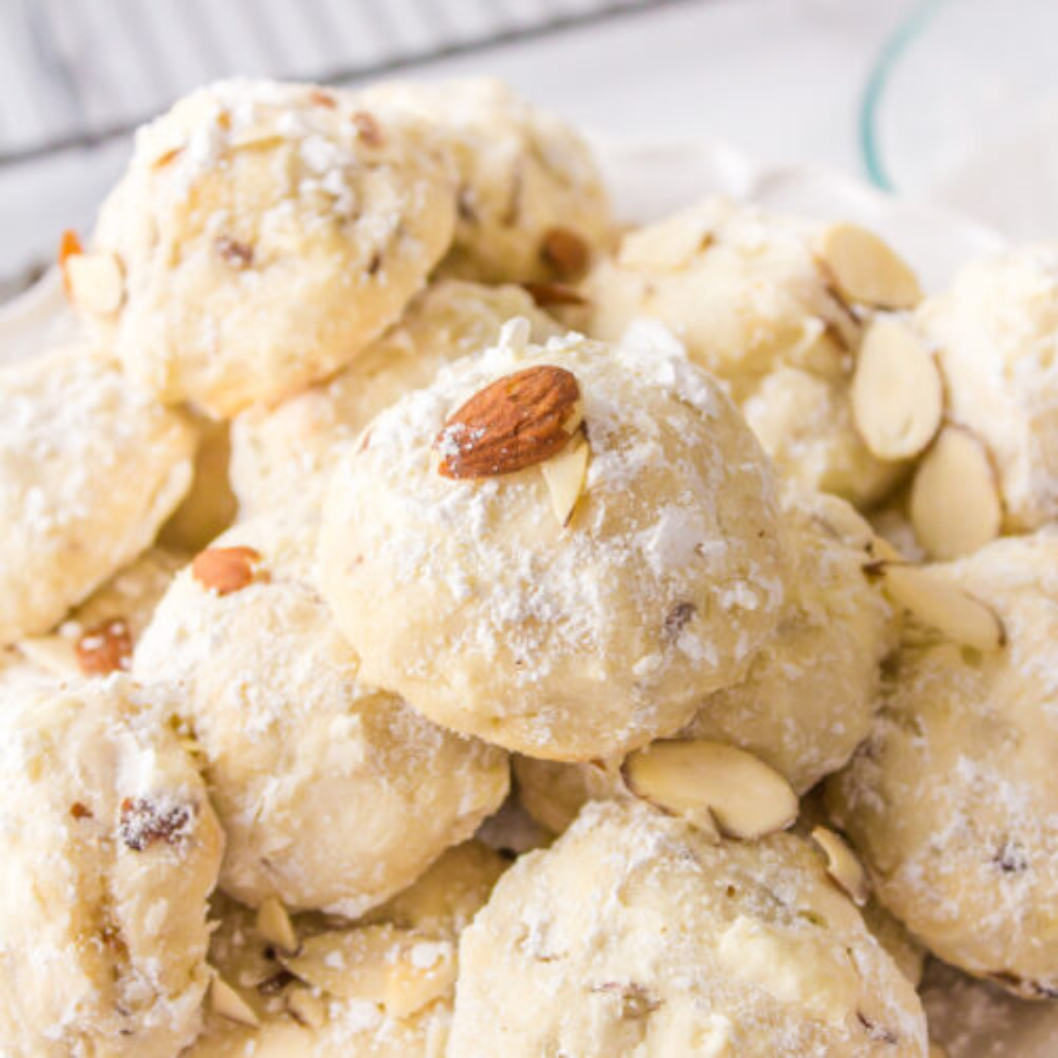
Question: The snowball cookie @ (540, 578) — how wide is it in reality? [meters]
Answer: ~0.044 meters.

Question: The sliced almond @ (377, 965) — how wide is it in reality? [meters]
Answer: ~0.008 meters.

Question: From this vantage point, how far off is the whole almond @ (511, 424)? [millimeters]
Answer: ~198 millimeters.

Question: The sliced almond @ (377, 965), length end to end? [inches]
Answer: ~0.7 inches.

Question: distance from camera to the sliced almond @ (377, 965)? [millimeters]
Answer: ~222 millimeters.

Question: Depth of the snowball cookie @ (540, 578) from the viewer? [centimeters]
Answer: ~20.0 centimeters.

